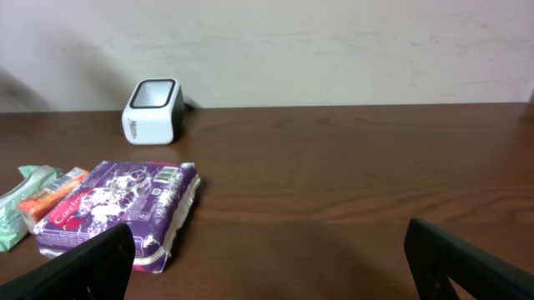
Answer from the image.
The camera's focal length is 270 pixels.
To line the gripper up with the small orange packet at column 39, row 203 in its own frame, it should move 24.2 centimeters left and 10.2 centimeters down.
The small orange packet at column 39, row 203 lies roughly 30.9 centimeters from the fingertips.
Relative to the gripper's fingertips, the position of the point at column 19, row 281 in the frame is lower.
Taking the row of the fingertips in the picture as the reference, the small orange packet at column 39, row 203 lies above it.
